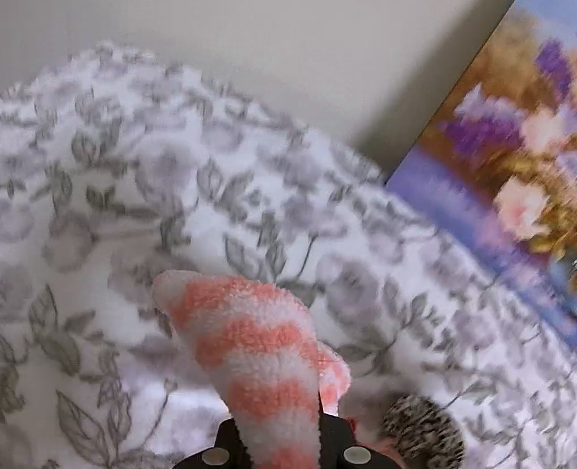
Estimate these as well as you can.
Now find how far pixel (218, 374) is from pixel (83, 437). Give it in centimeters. 16.0 cm
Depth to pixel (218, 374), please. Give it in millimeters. 88 mm
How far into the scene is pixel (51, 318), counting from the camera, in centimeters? 20.2 cm
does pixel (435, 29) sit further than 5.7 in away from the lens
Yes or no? yes
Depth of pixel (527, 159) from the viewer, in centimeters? 31.3 cm
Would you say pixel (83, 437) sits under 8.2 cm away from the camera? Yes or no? no
